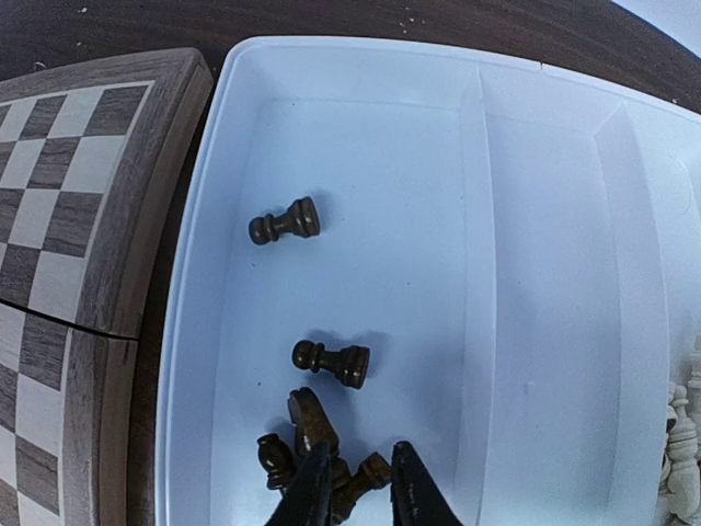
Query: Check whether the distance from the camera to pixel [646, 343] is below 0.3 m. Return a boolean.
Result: true
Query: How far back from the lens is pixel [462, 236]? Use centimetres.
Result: 15.3 cm
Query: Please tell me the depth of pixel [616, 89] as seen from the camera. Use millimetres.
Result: 133 mm
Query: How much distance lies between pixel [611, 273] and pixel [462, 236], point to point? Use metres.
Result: 0.078 m
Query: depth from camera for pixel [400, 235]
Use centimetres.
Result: 15.3 cm
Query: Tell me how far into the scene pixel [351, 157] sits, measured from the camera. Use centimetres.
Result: 16.2 cm
